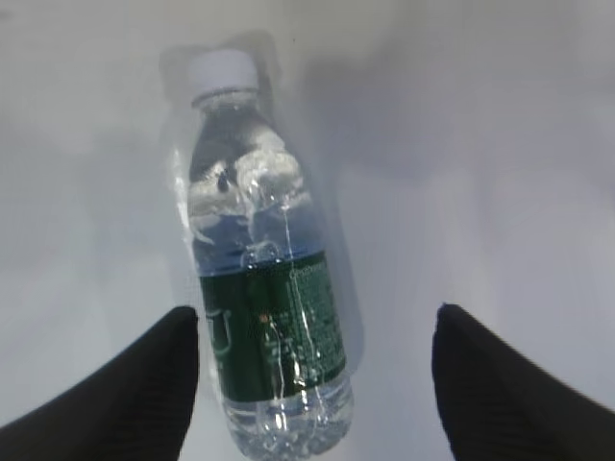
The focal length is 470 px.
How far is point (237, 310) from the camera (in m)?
0.204
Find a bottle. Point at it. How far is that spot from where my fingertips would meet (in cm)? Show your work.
Where the fingertips would meet: at (316, 339), depth ≈ 12.0 cm
Bottle: at (259, 247), depth ≈ 20.6 cm
Ahead = object depth - fingertip depth = 20.6 - 12.0 = 8.6 cm
Right of the fingertips ≈ -2.3 cm
Down from the fingertips ≈ -1.8 cm
Total distance = sqrt(ahead^2 + right^2 + down^2) = sqrt(8.6^2 + (-2.3)^2 + (-1.8)^2) = 9.1 cm
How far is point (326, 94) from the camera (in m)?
0.254
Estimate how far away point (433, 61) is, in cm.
26.2
